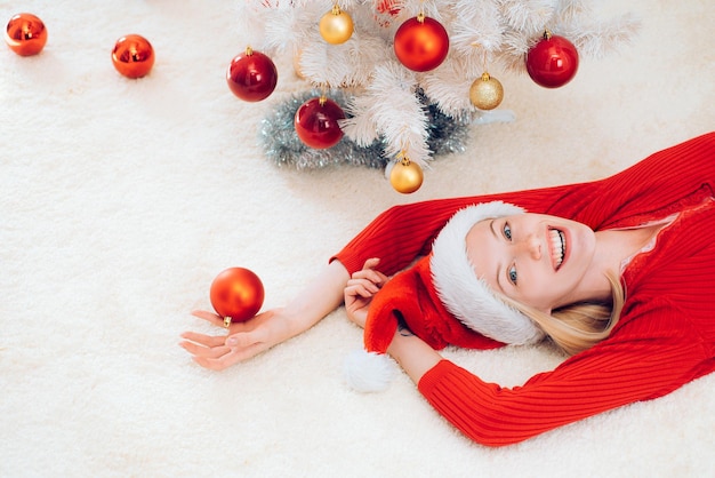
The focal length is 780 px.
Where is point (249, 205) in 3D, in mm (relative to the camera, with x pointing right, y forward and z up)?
(-226, 1626, 71)

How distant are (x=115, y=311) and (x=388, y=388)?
52 centimetres

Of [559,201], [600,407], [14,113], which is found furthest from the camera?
[14,113]

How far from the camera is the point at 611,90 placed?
74.6 inches

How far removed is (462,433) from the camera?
1253 millimetres

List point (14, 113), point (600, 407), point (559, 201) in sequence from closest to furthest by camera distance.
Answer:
point (600, 407) → point (559, 201) → point (14, 113)

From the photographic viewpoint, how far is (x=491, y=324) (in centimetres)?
129

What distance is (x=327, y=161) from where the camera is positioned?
167cm

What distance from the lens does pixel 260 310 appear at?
1443mm

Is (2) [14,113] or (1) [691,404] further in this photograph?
(2) [14,113]

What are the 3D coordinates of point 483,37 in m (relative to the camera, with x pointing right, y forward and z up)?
(0.23, 1.40, 0.36)

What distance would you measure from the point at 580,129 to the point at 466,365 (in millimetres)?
741

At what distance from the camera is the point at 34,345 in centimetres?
135

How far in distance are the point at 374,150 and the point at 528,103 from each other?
43 cm

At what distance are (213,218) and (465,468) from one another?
2.37 ft

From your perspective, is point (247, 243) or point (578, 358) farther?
point (247, 243)

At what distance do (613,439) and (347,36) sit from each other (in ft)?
2.69

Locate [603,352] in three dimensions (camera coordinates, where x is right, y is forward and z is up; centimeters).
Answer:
(39, 124, -18)

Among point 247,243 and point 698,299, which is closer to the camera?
point 698,299

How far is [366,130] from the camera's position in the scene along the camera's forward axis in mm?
1527

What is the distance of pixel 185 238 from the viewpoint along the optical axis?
1554 millimetres

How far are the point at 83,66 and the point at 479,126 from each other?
96 cm

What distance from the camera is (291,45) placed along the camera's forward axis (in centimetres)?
151
